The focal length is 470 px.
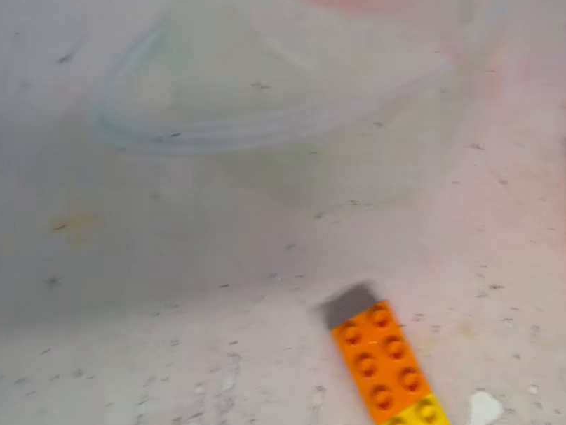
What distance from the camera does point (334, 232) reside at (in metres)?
0.262

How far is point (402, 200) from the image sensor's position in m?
0.265

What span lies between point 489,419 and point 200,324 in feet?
0.523

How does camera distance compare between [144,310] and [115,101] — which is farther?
[115,101]

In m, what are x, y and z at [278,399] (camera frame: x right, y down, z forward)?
(0.000, 0.088, 0.245)

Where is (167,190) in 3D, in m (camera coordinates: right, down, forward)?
(-0.058, -0.011, 0.271)

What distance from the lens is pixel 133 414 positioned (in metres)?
0.246

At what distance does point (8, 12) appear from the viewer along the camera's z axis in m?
0.297

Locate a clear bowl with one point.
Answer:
(173, 138)

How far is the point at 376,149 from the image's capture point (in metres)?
0.273

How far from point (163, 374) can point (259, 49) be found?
174mm

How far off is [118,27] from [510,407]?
0.296 m

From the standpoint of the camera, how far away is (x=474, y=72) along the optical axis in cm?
28.3

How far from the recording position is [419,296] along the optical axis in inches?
9.95

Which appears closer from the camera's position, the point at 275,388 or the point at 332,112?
the point at 275,388

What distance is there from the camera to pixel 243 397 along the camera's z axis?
9.66 inches

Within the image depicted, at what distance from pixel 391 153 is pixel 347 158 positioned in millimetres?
27

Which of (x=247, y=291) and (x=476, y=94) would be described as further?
(x=476, y=94)
